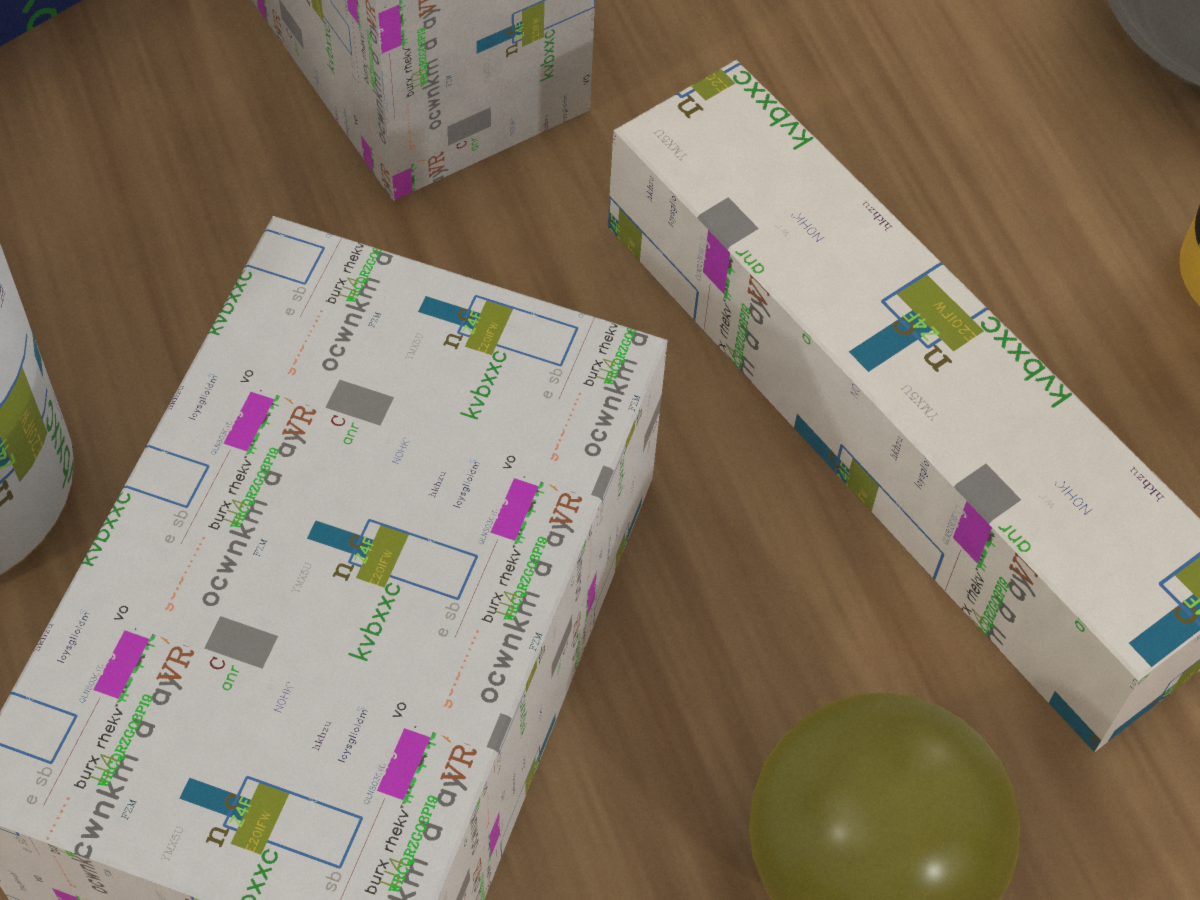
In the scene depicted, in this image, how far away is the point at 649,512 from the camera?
51.2cm

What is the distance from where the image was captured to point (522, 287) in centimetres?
54.5

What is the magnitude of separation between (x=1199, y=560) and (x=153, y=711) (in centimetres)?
22.8

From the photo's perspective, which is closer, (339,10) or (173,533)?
(173,533)

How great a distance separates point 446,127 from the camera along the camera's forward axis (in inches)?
21.43

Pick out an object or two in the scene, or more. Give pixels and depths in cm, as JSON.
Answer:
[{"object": "box", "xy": [917, 399], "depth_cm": 48.2}]

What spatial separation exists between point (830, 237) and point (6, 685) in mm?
221

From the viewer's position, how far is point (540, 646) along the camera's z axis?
1.389 feet

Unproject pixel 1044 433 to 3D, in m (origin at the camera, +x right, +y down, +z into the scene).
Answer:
(0.102, -0.004, 0.478)

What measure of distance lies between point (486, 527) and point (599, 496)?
2.5 cm

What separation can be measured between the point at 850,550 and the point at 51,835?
205mm

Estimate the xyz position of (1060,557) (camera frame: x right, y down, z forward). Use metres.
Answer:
(0.102, 0.024, 0.462)

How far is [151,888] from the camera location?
40.0 cm

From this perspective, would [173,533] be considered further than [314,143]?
No

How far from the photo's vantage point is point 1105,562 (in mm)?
461

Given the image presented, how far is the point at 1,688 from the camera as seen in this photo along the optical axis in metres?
0.483

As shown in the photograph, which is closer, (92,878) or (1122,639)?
(92,878)

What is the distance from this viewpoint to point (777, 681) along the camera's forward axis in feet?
1.607
